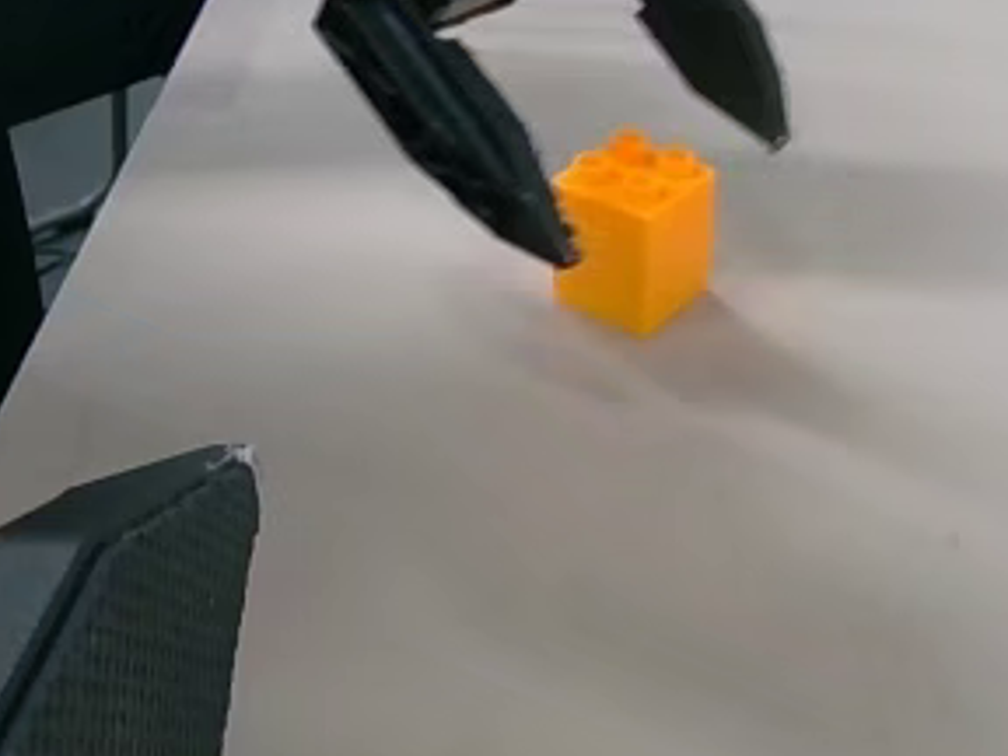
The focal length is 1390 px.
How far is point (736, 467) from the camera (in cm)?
30.4
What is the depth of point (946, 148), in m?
0.429
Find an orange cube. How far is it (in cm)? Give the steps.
Location: (635, 197)
Edges: (635, 131), (635, 330)
Apparent size = 330 - 131 = 199 px
Physical size: about 4.9 cm
Depth = focal length * physical size / apparent size = 1390 * 4.9 / 199 = 34.2 cm
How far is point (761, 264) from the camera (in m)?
0.371
